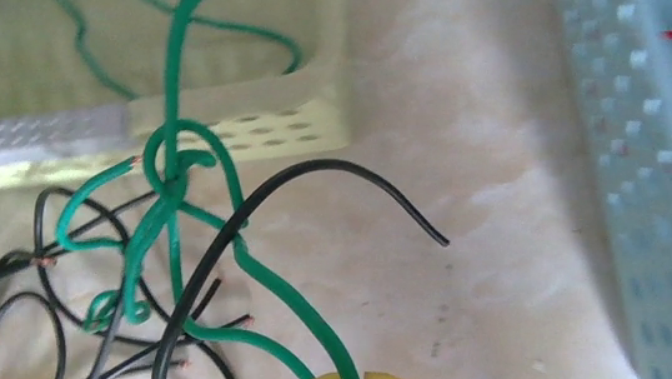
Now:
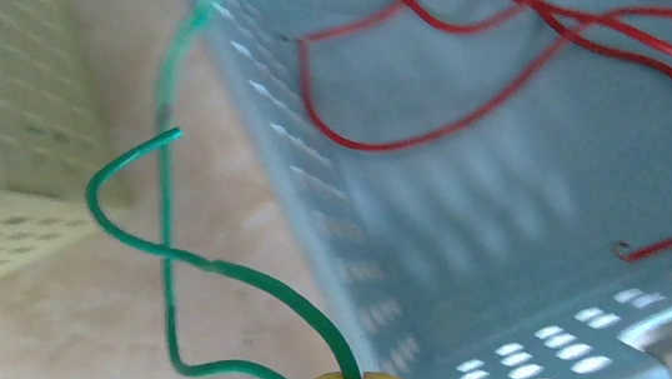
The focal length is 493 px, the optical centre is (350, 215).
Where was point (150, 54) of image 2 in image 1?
out of view
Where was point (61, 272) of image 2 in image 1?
[251, 186]
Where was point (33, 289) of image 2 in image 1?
[214, 194]
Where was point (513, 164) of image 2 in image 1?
out of view
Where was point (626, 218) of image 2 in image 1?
out of view
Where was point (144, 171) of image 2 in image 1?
[375, 113]
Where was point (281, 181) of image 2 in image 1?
out of view
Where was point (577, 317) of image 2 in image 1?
out of view
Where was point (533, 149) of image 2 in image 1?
out of view
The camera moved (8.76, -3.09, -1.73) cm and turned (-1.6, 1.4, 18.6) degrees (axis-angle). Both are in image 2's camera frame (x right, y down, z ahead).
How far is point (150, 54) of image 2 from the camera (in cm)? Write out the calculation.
Same point in image 1: out of view, so can't triangulate
Depth ≈ 24.0 cm
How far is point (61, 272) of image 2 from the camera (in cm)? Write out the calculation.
Same point in image 1: (251, 186)
Lens distortion: small
With the camera's turn undone = (251, 186) rotated by (1.6, -1.4, -18.6) degrees = (232, 207)
Parallax in x = 232 - 61 = 171 px
Pixels from centre = 232 - 350 = -118 px
Depth = (focal length × move right - pixels from centre × move ahead) / parallax = (493 × 8.76 - (-118) × (-1.73)) / 171 = (4318.68 - 204.14) / 171 = 4114.54 / 171 = 24.1 cm
